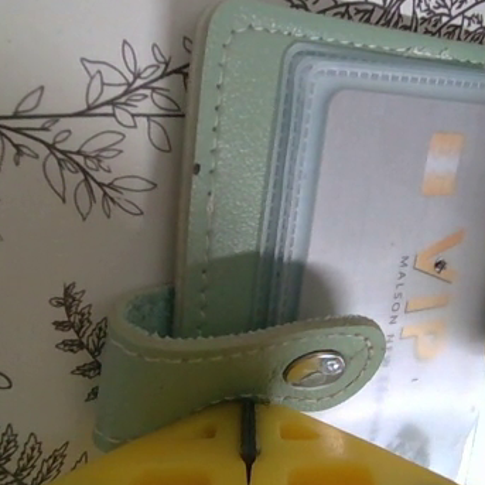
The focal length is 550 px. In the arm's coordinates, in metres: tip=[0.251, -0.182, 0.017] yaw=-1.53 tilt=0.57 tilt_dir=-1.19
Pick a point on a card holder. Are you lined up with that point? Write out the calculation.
Card holder: pixel (229, 159)
Spot straight below the gripper: (231, 415)
Offset right in the image: about -0.003 m
Offset up in the image: about 0.047 m
Image right, in the arm's axes = (cos(yaw), sin(yaw)) = (cos(-1.53), sin(-1.53)) = (0.041, -0.999)
Image up, in the arm's axes = (-sin(yaw), cos(yaw)) = (0.999, 0.041)
Move = offset right * image right + offset up * image up = -0.003 * (0.041, -0.999) + 0.047 * (0.999, 0.041) = (0.047, 0.005) m
Target = tip + move = (0.251, -0.182) + (0.047, 0.005) = (0.298, -0.177) m
Distance to move = sqrt(0.047^2 + 0.005^2) = 0.047 m
Lined up (within 0.02 m)? 0.047 >= 0.02, so no
